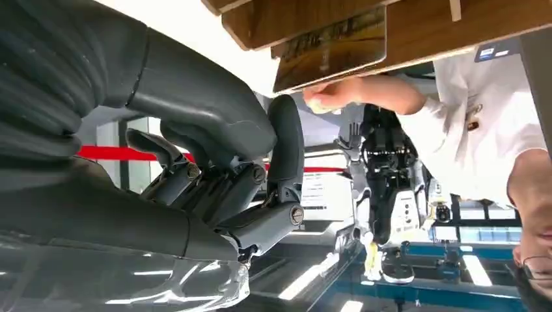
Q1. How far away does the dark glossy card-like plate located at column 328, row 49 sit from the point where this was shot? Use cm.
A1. I'd say 13.6 cm.

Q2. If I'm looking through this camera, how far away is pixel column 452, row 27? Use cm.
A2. Approximately 13.7 cm.

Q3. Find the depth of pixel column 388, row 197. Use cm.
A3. 191.6 cm.

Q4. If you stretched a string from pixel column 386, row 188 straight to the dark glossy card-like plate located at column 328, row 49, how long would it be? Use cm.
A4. That's roughly 196.4 cm.

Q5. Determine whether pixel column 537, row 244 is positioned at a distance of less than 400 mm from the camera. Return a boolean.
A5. false

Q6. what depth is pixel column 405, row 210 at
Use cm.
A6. 191.2 cm.

